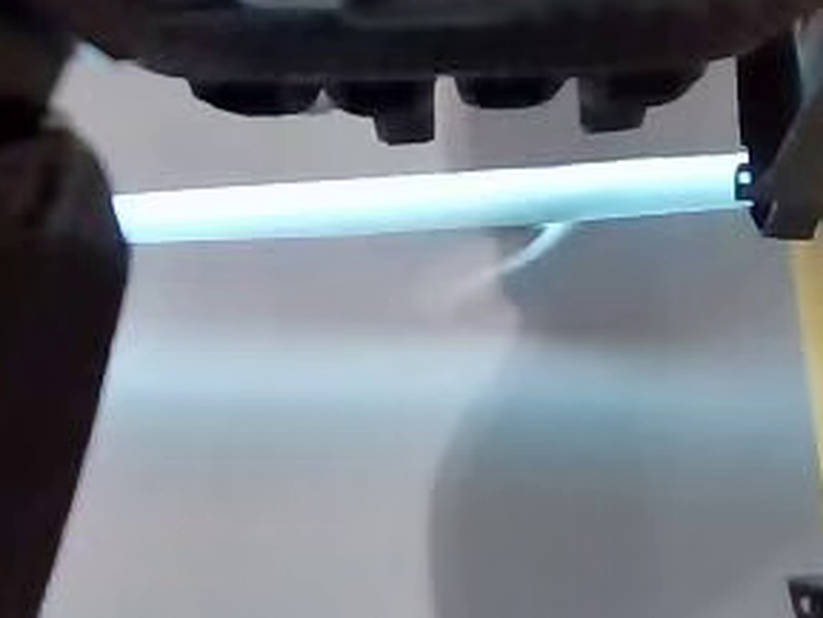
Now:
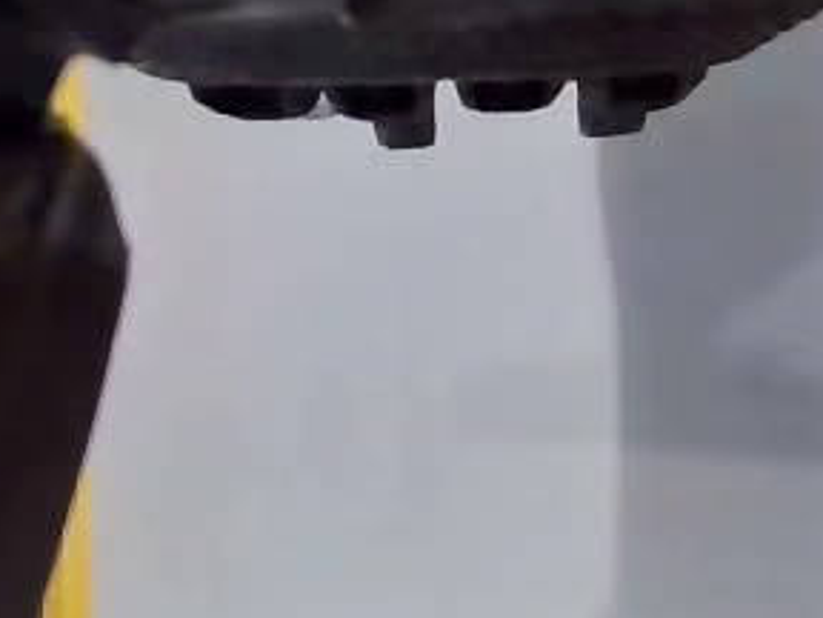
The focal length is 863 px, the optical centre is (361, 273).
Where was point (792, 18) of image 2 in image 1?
on the gripper
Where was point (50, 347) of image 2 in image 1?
on the gripper
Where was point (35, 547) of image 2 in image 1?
on the gripper
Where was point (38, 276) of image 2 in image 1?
on the gripper
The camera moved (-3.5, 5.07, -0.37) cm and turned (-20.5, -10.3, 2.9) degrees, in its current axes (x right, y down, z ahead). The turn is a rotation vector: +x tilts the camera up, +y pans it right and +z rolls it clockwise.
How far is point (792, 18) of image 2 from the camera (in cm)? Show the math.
Match in image 1: it moves with the camera, so can't triangulate
Estimated depth: about 6.9 cm
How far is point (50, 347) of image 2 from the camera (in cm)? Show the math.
Match in image 1: it moves with the camera, so can't triangulate
Estimated depth: about 5.5 cm
